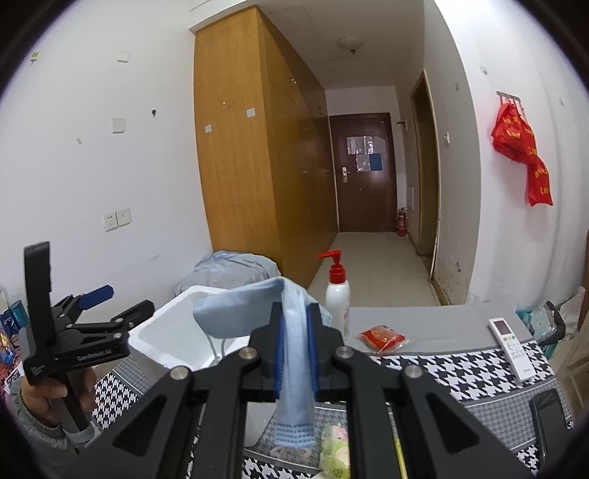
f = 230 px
Q: farther from camera: the surface at x=342, y=208 than the surface at x=398, y=87? Yes or no?
A: yes
Q: how far the surface at x=326, y=59 from the surface at x=110, y=221
Answer in a sentence.
A: Between the surface at x=326, y=59 and the surface at x=110, y=221, the distance is 9.2 ft.
Q: Tell me how far it is between the surface at x=342, y=208 and the surface at x=398, y=87. Answer in a sentence.
A: The surface at x=398, y=87 lies at a distance from the surface at x=342, y=208 of about 7.6 ft.
Q: Distance from camera: which is greater, the surface at x=227, y=363 or the surface at x=326, y=59? Answer in a sentence.
A: Given the surface at x=227, y=363 and the surface at x=326, y=59, the farther one from the lens is the surface at x=326, y=59.
Q: Measure the straight-line distance from the surface at x=227, y=363 to the surface at x=313, y=160. Answer in a sentence.
A: The 3D distance between the surface at x=227, y=363 and the surface at x=313, y=160 comes to 8.3 ft.
Q: nearer the camera? the surface at x=110, y=221 or the surface at x=313, y=160
Answer in a sentence.
A: Comparing the surface at x=110, y=221 and the surface at x=313, y=160, the smaller distance from the camera belongs to the surface at x=110, y=221.
